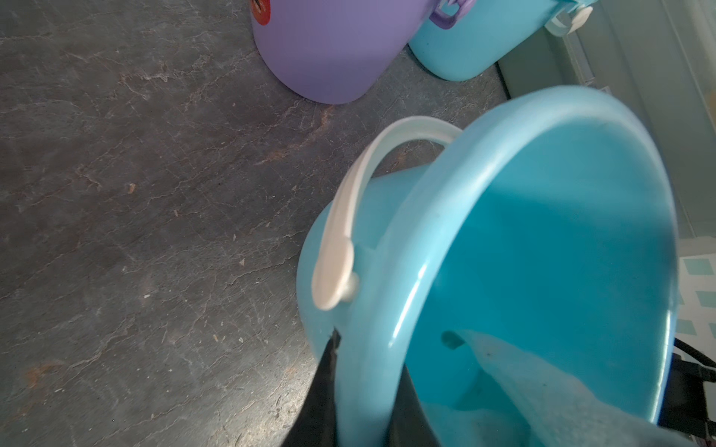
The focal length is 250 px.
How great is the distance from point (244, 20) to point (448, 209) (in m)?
0.348

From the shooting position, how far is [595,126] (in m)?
0.096

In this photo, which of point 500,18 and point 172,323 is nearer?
point 172,323

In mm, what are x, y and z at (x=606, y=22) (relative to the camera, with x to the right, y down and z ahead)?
(331, -245, 335)

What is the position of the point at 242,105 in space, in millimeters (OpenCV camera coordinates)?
(-129, -115, 274)

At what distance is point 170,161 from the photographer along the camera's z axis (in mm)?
238

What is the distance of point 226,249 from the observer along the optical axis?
24.4 centimetres

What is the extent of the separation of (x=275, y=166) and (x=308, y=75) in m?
0.097

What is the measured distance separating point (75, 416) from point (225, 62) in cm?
31.8

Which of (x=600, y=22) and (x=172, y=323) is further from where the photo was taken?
(x=600, y=22)

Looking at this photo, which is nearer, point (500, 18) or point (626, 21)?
point (500, 18)

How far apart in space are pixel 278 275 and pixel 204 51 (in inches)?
9.38

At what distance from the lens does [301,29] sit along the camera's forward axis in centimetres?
21.3

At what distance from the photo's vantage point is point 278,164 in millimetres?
278

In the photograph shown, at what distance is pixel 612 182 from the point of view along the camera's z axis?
127 millimetres

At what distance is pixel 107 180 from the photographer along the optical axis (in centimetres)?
21.7

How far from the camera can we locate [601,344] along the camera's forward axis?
0.161 m
